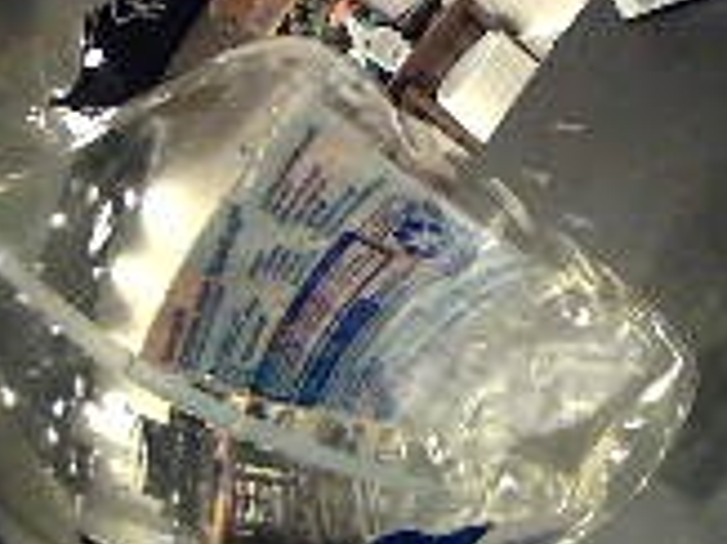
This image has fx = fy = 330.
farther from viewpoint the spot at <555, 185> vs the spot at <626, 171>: the spot at <555, 185>
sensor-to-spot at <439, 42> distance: 919 millimetres
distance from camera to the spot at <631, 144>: 198 millimetres
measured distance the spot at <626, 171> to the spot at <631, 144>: 29 millimetres
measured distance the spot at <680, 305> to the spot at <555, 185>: 173 millimetres
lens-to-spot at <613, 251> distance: 190 millimetres
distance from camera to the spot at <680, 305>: 133 millimetres
